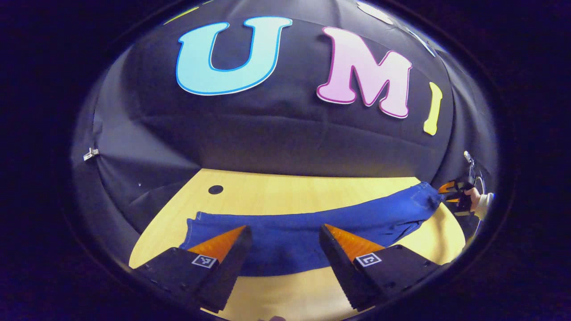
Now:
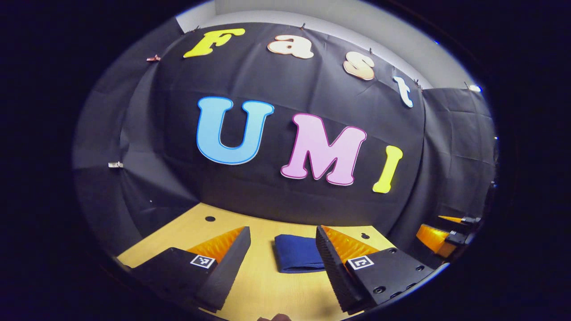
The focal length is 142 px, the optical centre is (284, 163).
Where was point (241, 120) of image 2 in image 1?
[244, 36]
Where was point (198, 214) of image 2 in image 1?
[200, 185]
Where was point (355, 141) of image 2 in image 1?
[403, 66]
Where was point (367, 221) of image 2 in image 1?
[412, 171]
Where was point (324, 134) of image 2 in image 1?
[368, 51]
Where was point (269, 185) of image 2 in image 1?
[300, 118]
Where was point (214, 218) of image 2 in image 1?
[221, 188]
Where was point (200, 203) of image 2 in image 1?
[201, 169]
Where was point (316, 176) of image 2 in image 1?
[368, 102]
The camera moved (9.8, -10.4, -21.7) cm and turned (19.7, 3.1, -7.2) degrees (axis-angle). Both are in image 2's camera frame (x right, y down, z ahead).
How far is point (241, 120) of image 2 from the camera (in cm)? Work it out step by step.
Same point in image 1: (244, 36)
Lens distortion: too large to triangulate
Depth: about 53.8 cm
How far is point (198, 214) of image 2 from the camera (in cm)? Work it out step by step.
Same point in image 1: (200, 185)
Lens distortion: too large to triangulate
Depth: about 60.5 cm
